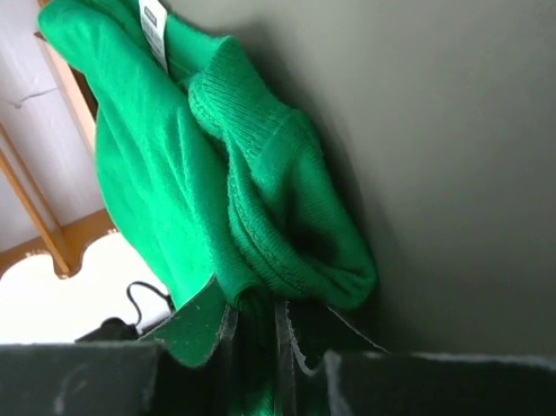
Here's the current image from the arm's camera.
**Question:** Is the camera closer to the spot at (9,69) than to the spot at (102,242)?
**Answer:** Yes.

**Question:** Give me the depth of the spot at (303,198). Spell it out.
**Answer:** Four inches.

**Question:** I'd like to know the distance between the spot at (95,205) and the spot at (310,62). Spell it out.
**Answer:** Thirty-one inches.

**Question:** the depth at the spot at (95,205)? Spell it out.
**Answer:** Thirty-two inches.

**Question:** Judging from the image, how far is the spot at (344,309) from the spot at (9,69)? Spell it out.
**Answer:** Twenty-nine inches.

